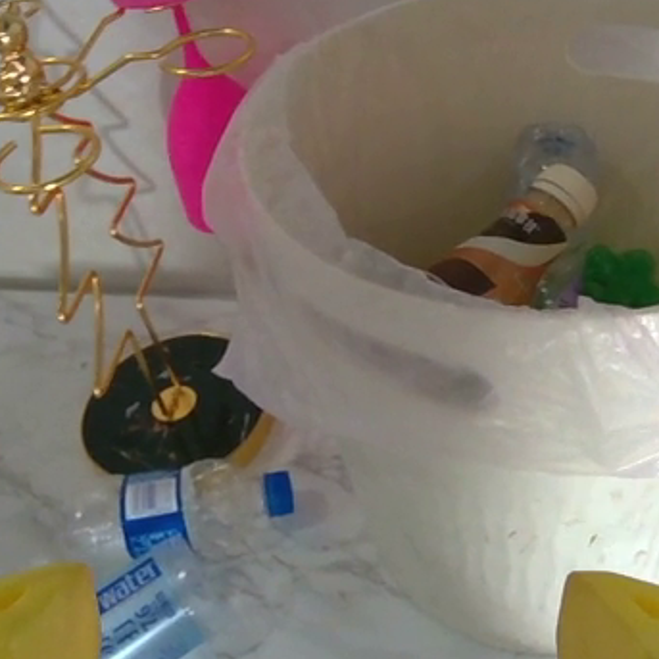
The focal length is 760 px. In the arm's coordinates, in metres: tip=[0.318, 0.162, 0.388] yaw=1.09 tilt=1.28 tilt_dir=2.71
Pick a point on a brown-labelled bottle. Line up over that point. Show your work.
Brown-labelled bottle: pixel (517, 233)
Spot straight below the gripper: below the image
Error right in the image ~ 0.071 m
Error up in the image ~ 0.260 m
Image right, in the arm's axes = (cos(yaw), sin(yaw)) = (cos(1.09), sin(1.09)) = (0.462, 0.887)
Image up, in the arm's axes = (-sin(yaw), cos(yaw)) = (-0.887, 0.462)
Move = error right * image right + error up * image up = 0.071 * (0.462, 0.887) + 0.260 * (-0.887, 0.462) = (-0.198, 0.183) m
Target = tip + move = (0.318, 0.162) + (-0.198, 0.183) = (0.120, 0.345) m
Distance to move = sqrt((-0.198)**2 + 0.183**2) = 0.270 m
Lined up to begin with (within 0.02 m)? 0.270 >= 0.02, so no
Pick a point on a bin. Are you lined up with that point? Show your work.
Bin: pixel (536, 504)
Spot straight below the gripper: below the image
Error right in the image ~ 0.055 m
Error up in the image ~ 0.134 m
Image right, in the arm's axes = (cos(yaw), sin(yaw)) = (cos(1.09), sin(1.09)) = (0.462, 0.887)
Image up, in the arm's axes = (-sin(yaw), cos(yaw)) = (-0.887, 0.462)
Move = error right * image right + error up * image up = 0.055 * (0.462, 0.887) + 0.134 * (-0.887, 0.462) = (-0.093, 0.111) m
Target = tip + move = (0.318, 0.162) + (-0.093, 0.111) = (0.225, 0.273) m
Distance to move = sqrt((-0.093)**2 + 0.111**2) = 0.145 m
Lined up (within 0.02 m)? 0.145 >= 0.02, so no
